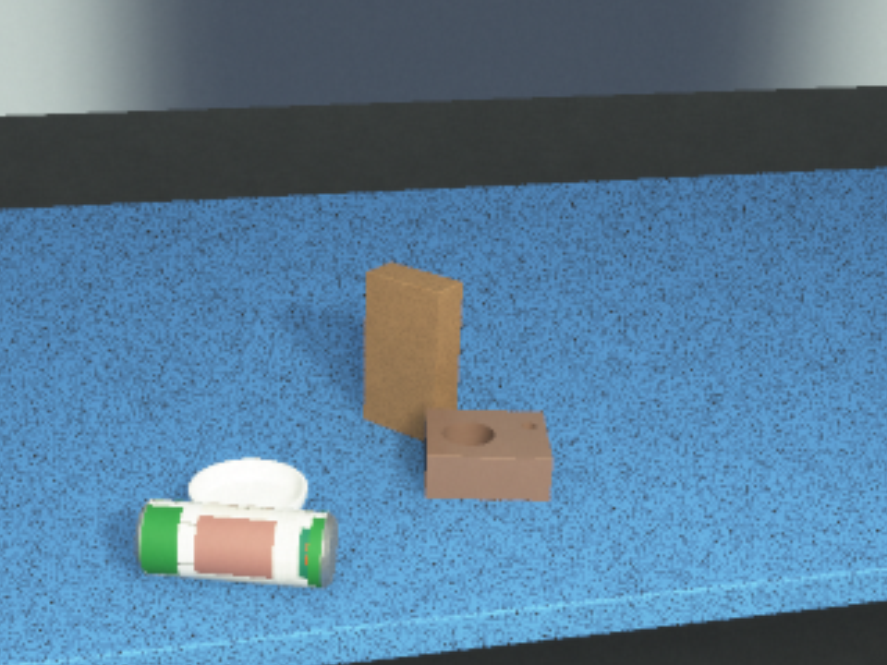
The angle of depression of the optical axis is 22°.
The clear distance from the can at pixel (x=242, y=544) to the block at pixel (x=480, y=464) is 118 millimeters.
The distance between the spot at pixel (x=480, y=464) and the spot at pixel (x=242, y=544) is 219 millimeters.
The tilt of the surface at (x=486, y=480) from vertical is 0°.
